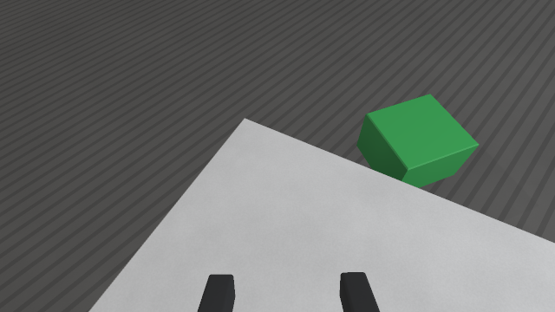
* **nearest pick (the block near 414,141, point 121,44):** The block near 414,141.
* **point 109,121 z distance from camera:** 10.7 in.
* **depth at point 395,84:** 11.3 in.
* **point 224,121 range from camera:** 10.5 in.
* **farther from camera (point 377,161 vs point 499,96):** Point 499,96.
* **viewer distance to point 114,192:** 9.1 in.
* **dist the block near 414,141 to point 114,192:** 8.7 in.
